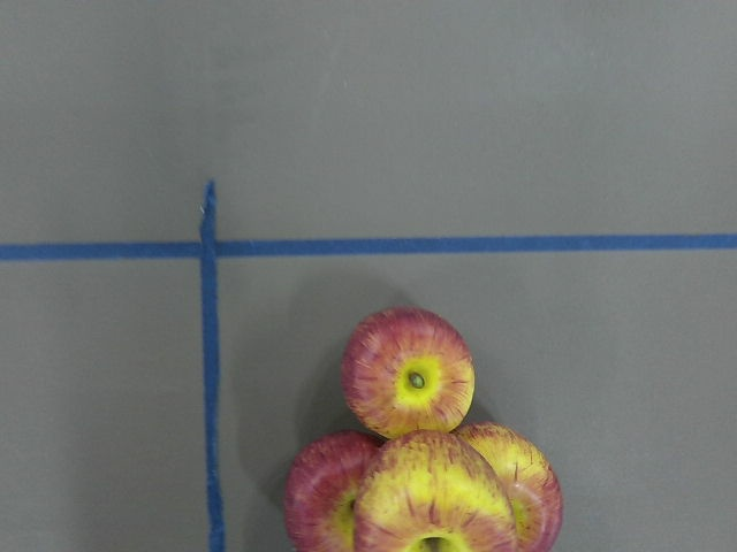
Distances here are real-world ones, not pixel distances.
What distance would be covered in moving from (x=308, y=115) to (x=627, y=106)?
8.06 inches

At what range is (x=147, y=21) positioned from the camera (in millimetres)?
317

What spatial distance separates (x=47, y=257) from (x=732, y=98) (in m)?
0.443

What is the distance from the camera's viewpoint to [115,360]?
313mm

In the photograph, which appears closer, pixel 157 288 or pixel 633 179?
pixel 157 288

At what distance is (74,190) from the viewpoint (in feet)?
1.024

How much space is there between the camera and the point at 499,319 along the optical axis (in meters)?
0.335

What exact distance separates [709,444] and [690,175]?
0.578ft

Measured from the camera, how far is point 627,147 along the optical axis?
344 millimetres

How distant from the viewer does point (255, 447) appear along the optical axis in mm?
320

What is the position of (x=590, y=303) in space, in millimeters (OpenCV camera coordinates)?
(141, 16, 340)

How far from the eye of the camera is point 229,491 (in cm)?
31.8

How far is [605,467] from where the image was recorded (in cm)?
34.0

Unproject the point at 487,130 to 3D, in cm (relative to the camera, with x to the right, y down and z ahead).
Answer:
(7.5, -9.3, 33.5)

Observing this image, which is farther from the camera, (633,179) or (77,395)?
(633,179)

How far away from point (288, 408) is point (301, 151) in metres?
0.156

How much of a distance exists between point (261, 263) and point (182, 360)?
7.4 cm

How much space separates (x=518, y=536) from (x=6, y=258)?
0.324 meters

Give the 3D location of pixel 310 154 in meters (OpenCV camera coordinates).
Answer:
(-0.035, -0.075, 0.325)

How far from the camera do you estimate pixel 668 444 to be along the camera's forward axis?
0.344 m
